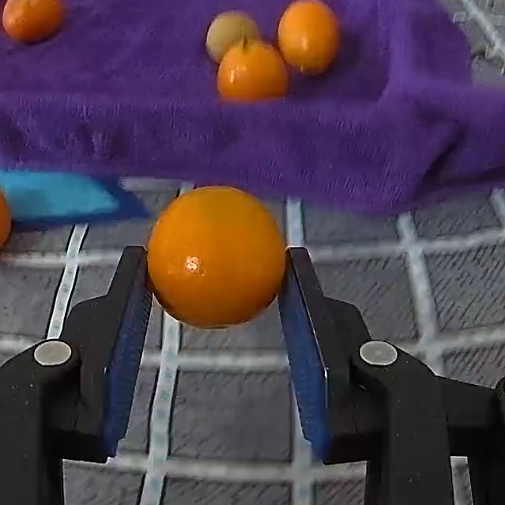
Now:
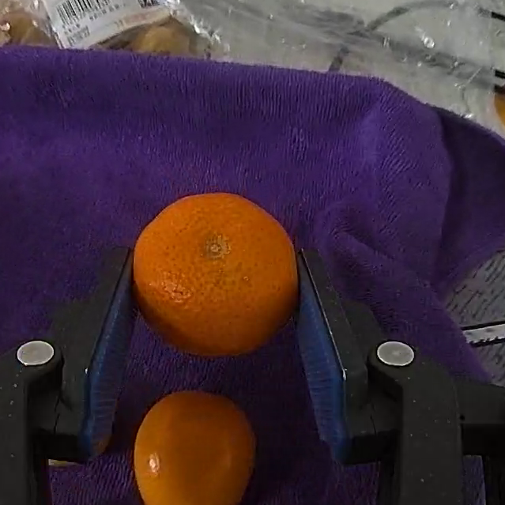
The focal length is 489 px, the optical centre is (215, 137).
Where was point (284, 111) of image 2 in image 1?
out of view
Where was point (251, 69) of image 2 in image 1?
out of view
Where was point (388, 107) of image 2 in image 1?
out of view
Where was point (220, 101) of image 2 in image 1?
out of view
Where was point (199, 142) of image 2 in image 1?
out of view
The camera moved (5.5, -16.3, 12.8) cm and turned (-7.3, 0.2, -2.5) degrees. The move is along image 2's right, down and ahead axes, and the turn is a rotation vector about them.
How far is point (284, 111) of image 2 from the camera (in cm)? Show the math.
In image 1: out of view, so can't triangulate
Estimated depth ≈ 16.8 cm
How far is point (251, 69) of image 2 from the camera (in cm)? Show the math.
In image 1: out of view, so can't triangulate
Estimated depth ≈ 16.9 cm
